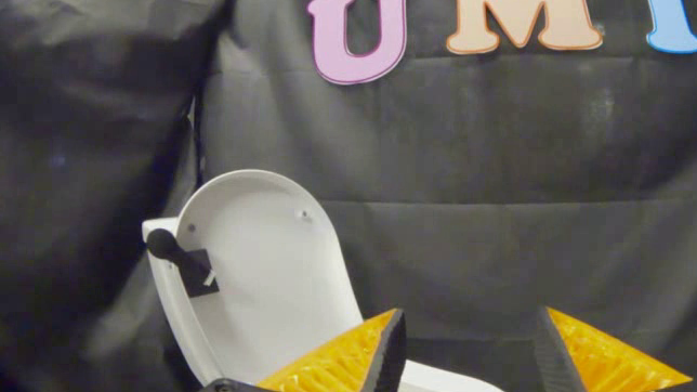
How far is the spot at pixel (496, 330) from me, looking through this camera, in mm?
715 mm
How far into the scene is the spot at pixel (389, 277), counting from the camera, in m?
0.803 m
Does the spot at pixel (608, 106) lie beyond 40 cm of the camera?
yes
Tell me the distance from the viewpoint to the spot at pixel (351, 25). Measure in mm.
787 mm
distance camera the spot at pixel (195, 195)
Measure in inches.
20.0 in
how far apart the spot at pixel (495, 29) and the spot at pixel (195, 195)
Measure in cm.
66.0 cm
